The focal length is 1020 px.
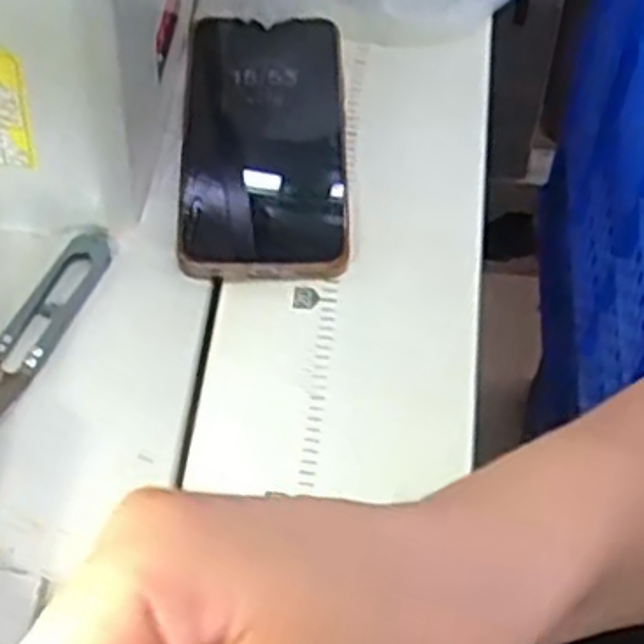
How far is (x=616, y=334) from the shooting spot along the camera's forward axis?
28.59 inches

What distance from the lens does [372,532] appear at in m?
0.211

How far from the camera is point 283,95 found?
0.508 m

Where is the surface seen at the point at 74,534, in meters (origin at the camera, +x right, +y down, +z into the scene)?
(-0.095, 0.081, 0.383)

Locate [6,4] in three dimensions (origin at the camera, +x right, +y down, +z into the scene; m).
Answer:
(-0.110, -0.109, 0.358)

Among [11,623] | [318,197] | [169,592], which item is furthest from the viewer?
[318,197]

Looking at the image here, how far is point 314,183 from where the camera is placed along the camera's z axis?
480mm

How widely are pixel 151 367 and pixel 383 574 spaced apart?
0.247m

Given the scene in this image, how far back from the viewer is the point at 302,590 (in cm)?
19.5

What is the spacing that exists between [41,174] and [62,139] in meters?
0.023

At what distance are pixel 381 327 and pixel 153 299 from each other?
0.101m

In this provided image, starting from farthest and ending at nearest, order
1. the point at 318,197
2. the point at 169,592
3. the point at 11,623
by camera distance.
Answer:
the point at 318,197
the point at 11,623
the point at 169,592

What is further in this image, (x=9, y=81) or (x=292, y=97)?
(x=292, y=97)

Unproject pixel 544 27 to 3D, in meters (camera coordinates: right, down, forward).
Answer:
(0.233, -0.307, 1.113)

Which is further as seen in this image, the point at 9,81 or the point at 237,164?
the point at 237,164

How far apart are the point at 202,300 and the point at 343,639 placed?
10.77 inches

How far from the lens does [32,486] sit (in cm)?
38.9

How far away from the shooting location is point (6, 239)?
1.499ft

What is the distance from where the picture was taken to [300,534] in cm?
20.5

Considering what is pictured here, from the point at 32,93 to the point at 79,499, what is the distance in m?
0.156

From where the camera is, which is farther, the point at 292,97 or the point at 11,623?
the point at 292,97

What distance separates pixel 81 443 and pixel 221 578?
0.225 m

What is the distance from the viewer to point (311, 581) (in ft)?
0.643
